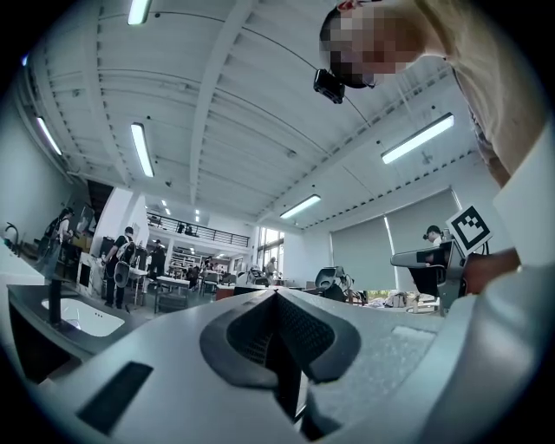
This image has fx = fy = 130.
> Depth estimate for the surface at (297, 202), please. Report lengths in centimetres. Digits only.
326.4
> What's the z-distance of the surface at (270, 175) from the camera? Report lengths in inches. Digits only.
95.0
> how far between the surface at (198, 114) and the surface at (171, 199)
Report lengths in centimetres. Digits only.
251.8
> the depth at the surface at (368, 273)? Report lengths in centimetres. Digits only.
296.4
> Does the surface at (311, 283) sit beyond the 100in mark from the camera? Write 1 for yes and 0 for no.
1
